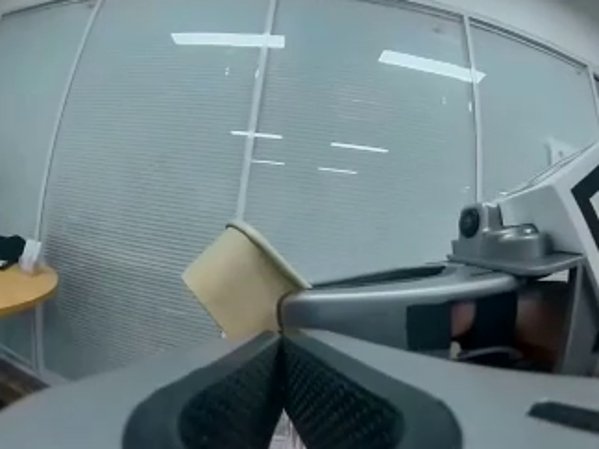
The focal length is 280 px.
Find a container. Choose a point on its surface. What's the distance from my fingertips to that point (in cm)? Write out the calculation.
Where the fingertips would meet: at (293, 316), depth ≈ 11.0 cm
Container: at (235, 278), depth ≈ 13.5 cm
Ahead = object depth - fingertip depth = 13.5 - 11.0 = 2.5 cm
Right of the fingertips ≈ -2.7 cm
Down from the fingertips ≈ -0.8 cm
Straight-line distance = √(ahead² + right² + down²) = √(2.5² + (-2.7)² + (-0.8)²) = 3.8 cm
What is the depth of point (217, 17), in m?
1.314
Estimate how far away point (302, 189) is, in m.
1.182
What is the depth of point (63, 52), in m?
1.350
